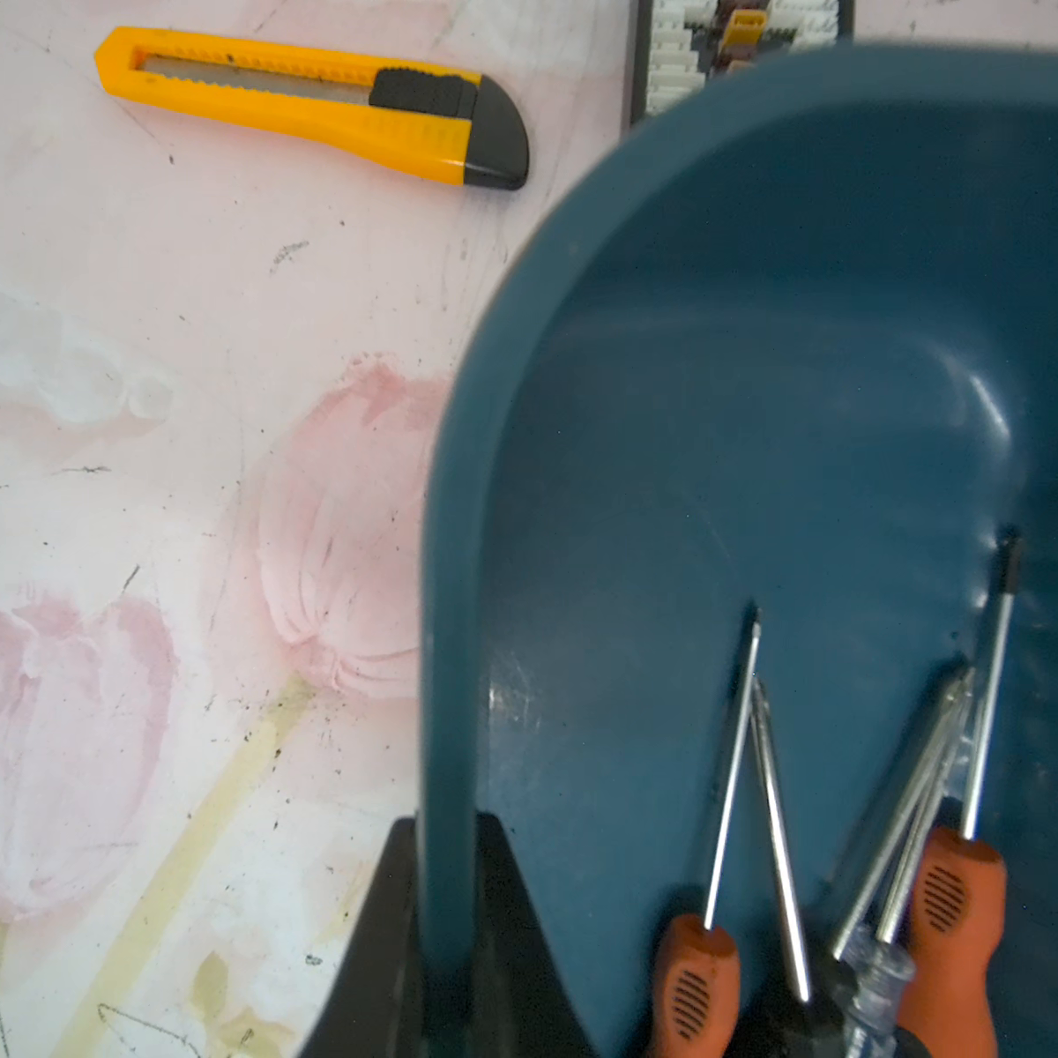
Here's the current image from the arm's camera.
Prompt: Which is farther out, the yellow utility knife or the screwdriver near (694, 989)?
Response: The yellow utility knife.

Prompt: What's the biggest dimension of the yellow utility knife?
Response: 0.158 m.

